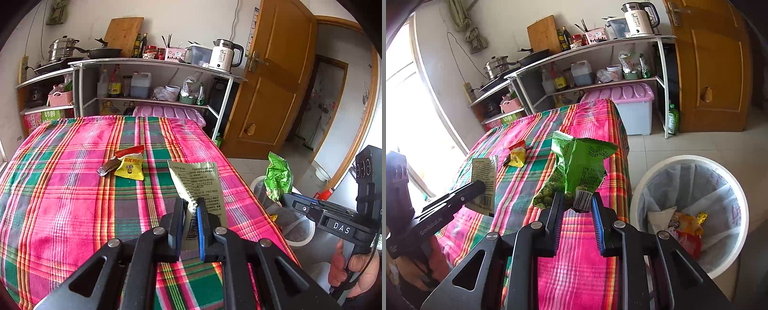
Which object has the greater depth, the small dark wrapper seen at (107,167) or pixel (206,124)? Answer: Probably pixel (206,124).
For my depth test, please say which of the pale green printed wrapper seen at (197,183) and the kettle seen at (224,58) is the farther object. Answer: the kettle
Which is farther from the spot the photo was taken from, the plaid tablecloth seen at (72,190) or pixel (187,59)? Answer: Pixel (187,59) is further.
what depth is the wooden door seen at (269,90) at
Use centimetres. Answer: The depth is 99.2 cm.
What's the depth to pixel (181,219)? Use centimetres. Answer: I'd say 8.8 cm.
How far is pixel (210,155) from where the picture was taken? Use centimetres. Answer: 35.4 cm, roughly.
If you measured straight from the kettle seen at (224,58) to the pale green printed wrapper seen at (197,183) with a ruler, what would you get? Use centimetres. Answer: Straight line: 94.0 cm.
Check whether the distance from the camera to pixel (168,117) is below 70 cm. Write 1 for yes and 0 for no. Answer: 0
